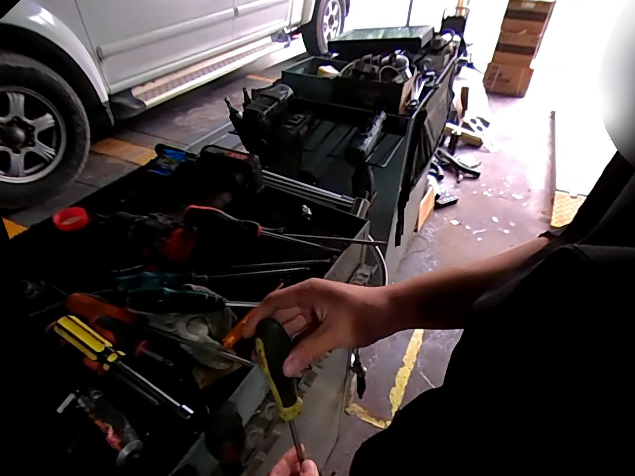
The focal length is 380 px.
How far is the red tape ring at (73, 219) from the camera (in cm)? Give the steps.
Edge pixels: (52, 219), (89, 219)
Real span across the view ≈ 5.9 cm
Apparent span = 89 − 52 = 37 px
Distance from the camera = focal length × real span ÷ apparent span = 380 × 5.9 ÷ 37 = 60.6 cm
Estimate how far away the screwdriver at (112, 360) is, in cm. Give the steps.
Edge pixels: (58, 319), (186, 419)
Real span across the view ≈ 16.8 cm
Apparent span = √((186 − 58)² + (419 − 319)²) = 162 px
Distance from the camera = focal length × real span ÷ apparent span = 380 × 16.8 ÷ 162 = 39.4 cm
